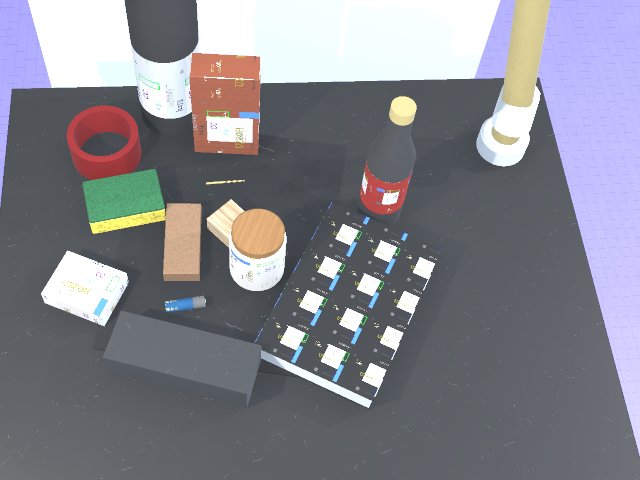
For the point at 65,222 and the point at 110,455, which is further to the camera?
the point at 65,222

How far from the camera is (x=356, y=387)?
3.634 feet

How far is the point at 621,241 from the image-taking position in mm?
2169

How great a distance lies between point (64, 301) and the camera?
114.2 cm

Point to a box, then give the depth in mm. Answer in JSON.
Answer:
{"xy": [182, 242], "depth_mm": 1204}

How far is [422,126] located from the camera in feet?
4.454

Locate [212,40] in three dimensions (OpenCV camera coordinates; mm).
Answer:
(-193, -358, 1658)

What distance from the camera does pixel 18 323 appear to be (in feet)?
3.790

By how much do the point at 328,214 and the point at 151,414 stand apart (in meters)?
0.344

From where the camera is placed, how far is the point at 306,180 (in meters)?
1.292

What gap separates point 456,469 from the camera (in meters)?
1.103

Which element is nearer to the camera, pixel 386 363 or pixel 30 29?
pixel 386 363

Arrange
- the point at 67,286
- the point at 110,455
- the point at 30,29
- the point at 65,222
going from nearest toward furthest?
the point at 110,455
the point at 67,286
the point at 65,222
the point at 30,29

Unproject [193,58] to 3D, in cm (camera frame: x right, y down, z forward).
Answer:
(-16.1, -23.1, 117.6)

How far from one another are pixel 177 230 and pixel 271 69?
619mm

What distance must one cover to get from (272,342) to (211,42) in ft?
2.396

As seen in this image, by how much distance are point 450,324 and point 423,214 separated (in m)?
0.168

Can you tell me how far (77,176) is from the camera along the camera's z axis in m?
1.270
